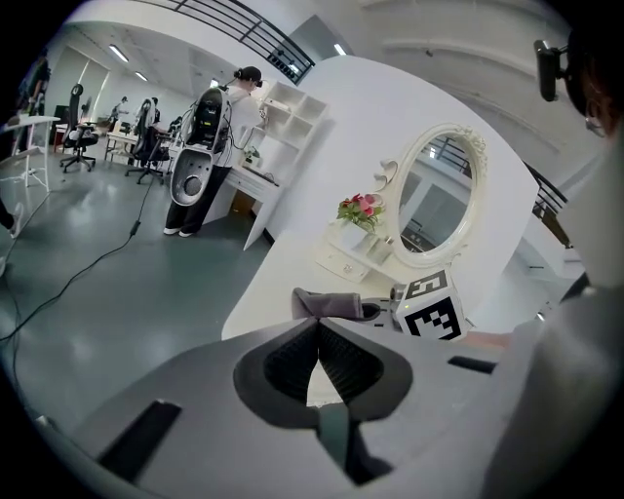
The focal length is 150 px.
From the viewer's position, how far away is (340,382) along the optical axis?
7.7cm

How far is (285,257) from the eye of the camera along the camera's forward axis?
378 millimetres

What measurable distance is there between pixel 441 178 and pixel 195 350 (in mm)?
3795

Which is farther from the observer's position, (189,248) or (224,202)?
(224,202)

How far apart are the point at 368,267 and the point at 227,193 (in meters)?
1.956

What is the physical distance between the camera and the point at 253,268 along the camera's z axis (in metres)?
1.493

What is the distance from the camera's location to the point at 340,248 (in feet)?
1.356

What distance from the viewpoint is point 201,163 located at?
0.933 meters

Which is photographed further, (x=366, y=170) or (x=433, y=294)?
(x=366, y=170)

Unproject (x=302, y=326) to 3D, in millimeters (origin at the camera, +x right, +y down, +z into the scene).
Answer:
(-7, 54, 92)

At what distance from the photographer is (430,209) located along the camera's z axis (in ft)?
8.465

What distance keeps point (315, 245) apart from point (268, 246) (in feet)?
5.195

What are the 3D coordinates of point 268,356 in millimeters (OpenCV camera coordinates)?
(-21, 51, 57)

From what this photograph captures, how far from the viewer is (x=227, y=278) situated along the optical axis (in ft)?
4.003

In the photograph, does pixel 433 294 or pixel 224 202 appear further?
pixel 224 202

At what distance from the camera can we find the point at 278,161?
2117 mm

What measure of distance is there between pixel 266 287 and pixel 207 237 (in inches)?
64.76

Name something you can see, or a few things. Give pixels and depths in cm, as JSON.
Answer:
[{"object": "cloth", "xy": [331, 305], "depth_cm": 21.8}]
